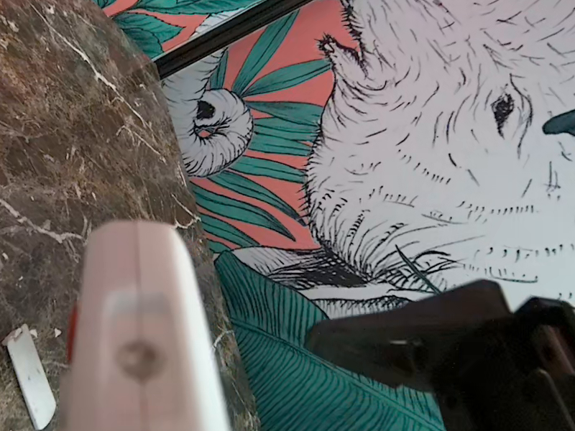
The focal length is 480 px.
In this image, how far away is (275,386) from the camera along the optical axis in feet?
2.76

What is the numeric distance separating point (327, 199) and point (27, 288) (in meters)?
0.61

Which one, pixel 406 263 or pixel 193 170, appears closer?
pixel 406 263

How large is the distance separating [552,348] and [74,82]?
461 millimetres

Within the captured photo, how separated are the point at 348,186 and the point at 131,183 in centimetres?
40.7

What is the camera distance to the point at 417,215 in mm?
845

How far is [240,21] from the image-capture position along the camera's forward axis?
915 mm

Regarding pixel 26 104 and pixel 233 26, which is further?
pixel 233 26

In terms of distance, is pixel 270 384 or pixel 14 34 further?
pixel 270 384

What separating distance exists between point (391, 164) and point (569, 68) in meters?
0.26

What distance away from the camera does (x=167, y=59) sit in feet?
3.03

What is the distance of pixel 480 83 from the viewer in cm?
85.6

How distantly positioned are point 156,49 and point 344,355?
0.79 metres

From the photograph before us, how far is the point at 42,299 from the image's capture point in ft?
1.08

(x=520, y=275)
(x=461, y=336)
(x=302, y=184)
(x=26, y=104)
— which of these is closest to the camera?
(x=461, y=336)

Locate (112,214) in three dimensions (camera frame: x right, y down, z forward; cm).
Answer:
(-18.5, 0.0, 49.5)

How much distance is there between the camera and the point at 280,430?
32.69 inches

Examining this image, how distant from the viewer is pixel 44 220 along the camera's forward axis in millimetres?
363

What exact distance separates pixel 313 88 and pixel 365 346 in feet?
2.33

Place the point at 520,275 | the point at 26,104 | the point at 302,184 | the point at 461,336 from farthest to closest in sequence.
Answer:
the point at 302,184, the point at 520,275, the point at 26,104, the point at 461,336

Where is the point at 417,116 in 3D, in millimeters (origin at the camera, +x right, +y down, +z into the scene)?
(191, -150, 866)

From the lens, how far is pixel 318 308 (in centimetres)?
84.8

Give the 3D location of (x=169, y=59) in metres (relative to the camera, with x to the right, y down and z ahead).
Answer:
(-0.227, -0.289, 0.924)
